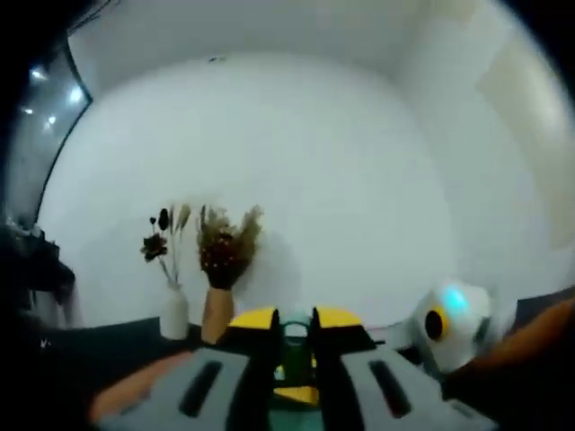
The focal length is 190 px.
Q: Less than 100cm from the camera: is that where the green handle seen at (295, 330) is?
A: Yes
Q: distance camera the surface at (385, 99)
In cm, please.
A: 92
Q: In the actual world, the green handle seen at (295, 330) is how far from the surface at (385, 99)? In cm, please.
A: 130
